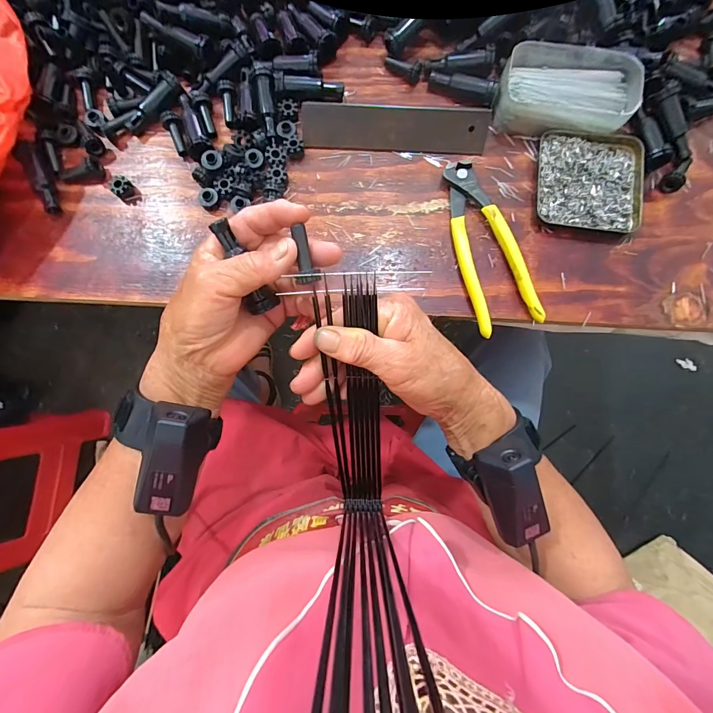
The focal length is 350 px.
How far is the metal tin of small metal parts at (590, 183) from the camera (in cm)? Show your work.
Edge pixels: (536, 182), (644, 182)
Real size parallel to the image plane ~ 10.3 cm
Size in pixels = 644 - 536 = 108 px
Distance = focal length * real size / size in pixels = 350 * 10.3 / 108 = 33.4 cm
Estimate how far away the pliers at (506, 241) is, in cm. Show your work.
Edge pixels: (442, 175), (491, 326)
Real size parallel to the image plane ~ 14.7 cm
Size in pixels = sqrt((491 - 442)**2 + (326 - 175)**2) = 159 px
Distance = focal length * real size / size in pixels = 350 * 14.7 / 159 = 32.4 cm
